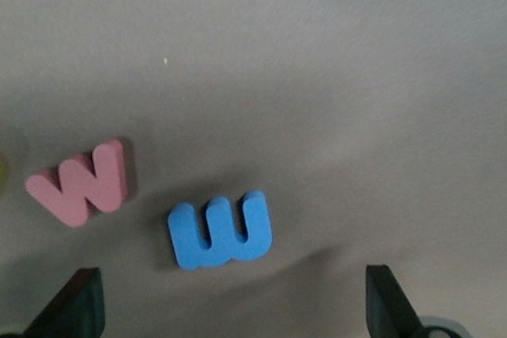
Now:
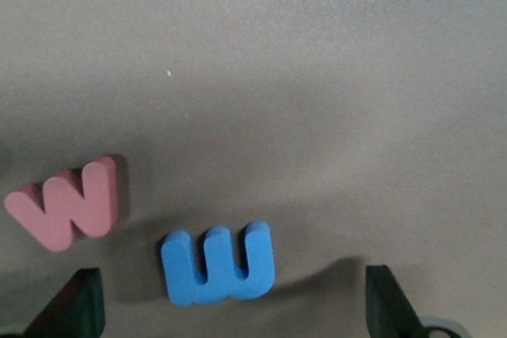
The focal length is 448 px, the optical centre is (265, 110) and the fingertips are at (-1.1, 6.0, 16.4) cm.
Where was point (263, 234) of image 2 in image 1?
[259, 201]
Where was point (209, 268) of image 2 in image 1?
[212, 234]
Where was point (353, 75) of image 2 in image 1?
[332, 52]
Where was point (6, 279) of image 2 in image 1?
[30, 255]
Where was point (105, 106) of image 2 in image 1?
[109, 94]
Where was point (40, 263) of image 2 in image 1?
[60, 239]
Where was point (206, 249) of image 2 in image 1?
[208, 218]
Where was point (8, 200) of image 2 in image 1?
[28, 182]
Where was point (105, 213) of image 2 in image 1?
[116, 191]
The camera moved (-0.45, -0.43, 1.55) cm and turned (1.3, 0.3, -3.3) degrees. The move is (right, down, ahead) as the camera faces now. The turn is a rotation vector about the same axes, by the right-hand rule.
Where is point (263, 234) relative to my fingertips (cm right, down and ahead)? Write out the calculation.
In image 1: (259, 201)
Lens distortion: small
Without the rotation = (259, 201) rotated by (-1.3, -0.3, 3.3) degrees = (251, 211)
Parallax in y = 211 - 234 = -23 px
Pixels from centre = 211 - 110 = 101 px
Depth = (focal length * move down - pixels from centre * move ahead) / parallax = (448 * (-0.43) - 101 * 1.55) / (-23) = (-192.64 - 156.55) / (-23) = -349.19 / (-23) = 15.2 cm
Right of the camera = (x - centre x) * depth / focal length = (263 - 265) * 15.2 / 448 = -0.1 cm
Down from the camera = (y - centre y) * depth / focal length = (234 - 110) * 15.2 / 448 = 4.2 cm
Offset = (right, down, depth) - fingertips = (-0.1, 4.2, 15.2) - (-1.1, 6.0, 16.4) = (1.0, -1.8, -1.2) cm
If I closed now, would that point be between the fingertips? no
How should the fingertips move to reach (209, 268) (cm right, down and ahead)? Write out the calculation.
In image 1: (212, 234)
Lens distortion: small
Without the rotation = (212, 234) rotated by (-1.3, -0.3, 3.3) degrees = (202, 242)
Parallax in y = 242 - 268 = -26 px
Pixels from centre = 242 - 110 = 132 px
Depth = (focal length * move down - pixels from centre * move ahead) / parallax = (448 * (-0.43) - 132 * 1.55) / (-26) = (-192.64 - 204.6) / (-26) = -397.24 / (-26) = 15.3 cm
Right of the camera = (x - centre x) * depth / focal length = (209 - 265) * 15.3 / 448 = -1.9 cm
Down from the camera = (y - centre y) * depth / focal length = (268 - 110) * 15.3 / 448 = 5.4 cm
Offset = (right, down, depth) - fingertips = (-1.9, 5.4, 15.3) - (-1.1, 6.0, 16.4) = (-0.8, -0.6, -1.1) cm
If I closed now, would that point be between the fingertips? yes
